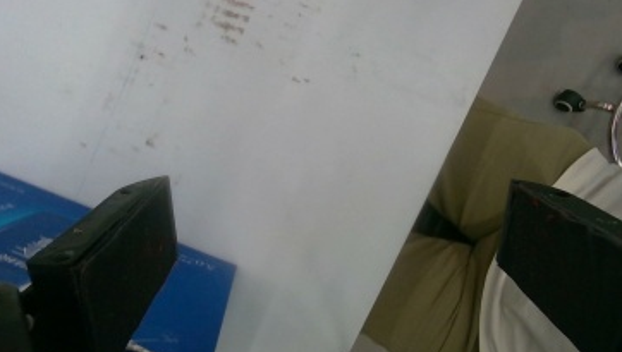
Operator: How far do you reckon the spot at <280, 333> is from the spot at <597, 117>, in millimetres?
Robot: 1288 millimetres
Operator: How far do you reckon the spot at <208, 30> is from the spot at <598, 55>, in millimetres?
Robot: 1310 millimetres
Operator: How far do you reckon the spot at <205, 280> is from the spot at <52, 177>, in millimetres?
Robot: 174 millimetres
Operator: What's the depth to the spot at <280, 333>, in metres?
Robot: 0.366 metres
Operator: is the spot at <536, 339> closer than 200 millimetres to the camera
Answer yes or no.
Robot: No
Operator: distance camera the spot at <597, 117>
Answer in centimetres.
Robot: 119.1 centimetres
